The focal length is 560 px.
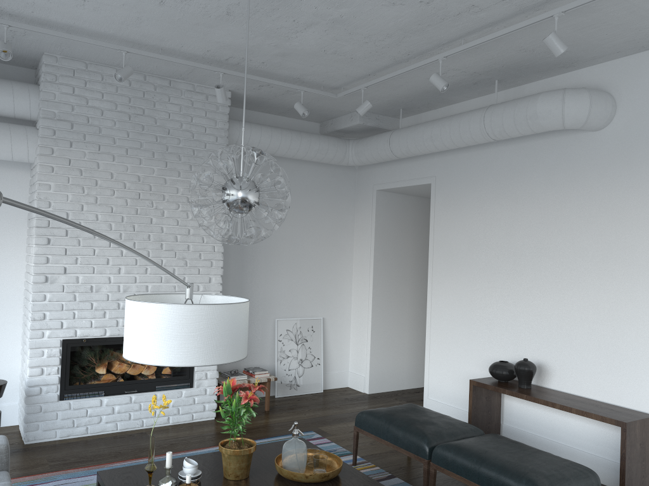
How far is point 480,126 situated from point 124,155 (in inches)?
123

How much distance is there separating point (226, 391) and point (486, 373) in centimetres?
306

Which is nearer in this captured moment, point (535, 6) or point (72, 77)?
point (535, 6)

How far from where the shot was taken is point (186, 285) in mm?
1961

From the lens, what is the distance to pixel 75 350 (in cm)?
478

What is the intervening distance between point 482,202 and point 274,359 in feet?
9.60

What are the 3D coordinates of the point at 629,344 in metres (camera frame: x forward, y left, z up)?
(4.11, -2.23, -0.74)

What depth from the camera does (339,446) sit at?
4791 mm

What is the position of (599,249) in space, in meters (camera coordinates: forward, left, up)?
(4.34, -2.12, -0.05)

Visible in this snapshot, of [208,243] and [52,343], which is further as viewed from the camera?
[208,243]

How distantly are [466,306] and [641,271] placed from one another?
1.71 meters

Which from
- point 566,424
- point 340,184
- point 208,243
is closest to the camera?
point 566,424

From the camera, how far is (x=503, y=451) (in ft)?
11.3

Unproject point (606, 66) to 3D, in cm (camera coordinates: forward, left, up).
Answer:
(436, -218, 137)

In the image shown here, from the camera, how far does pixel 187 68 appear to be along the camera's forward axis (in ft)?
16.1

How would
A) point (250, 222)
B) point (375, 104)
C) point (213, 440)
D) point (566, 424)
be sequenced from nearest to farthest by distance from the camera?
point (250, 222) < point (566, 424) < point (213, 440) < point (375, 104)

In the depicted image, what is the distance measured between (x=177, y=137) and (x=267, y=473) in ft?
10.7

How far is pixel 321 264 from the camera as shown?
22.3 ft

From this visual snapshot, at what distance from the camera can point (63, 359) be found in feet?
15.5

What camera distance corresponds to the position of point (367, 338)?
675cm

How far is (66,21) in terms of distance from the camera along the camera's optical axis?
3.98 metres

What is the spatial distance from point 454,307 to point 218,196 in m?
3.40
